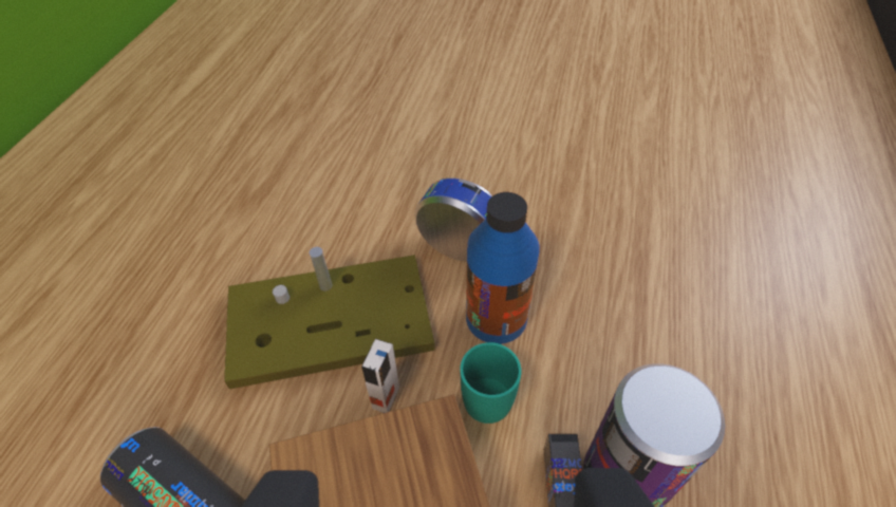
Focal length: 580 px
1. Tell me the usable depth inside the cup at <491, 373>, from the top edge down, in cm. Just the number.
5.2
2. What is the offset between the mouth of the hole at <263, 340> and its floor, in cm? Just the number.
1.2
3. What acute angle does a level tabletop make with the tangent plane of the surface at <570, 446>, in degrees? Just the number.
0
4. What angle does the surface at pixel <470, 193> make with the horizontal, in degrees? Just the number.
15
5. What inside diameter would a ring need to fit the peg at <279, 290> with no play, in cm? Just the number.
1.2
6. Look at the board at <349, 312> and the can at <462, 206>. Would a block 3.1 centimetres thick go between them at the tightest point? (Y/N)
N
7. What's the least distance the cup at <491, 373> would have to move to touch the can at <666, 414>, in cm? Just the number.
6.5
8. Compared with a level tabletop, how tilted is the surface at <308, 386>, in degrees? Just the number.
0
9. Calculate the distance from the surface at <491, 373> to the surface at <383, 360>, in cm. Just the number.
10.8
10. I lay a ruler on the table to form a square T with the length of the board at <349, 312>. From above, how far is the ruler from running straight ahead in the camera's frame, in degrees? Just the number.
12
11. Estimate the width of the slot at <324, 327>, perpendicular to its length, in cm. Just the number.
0.8
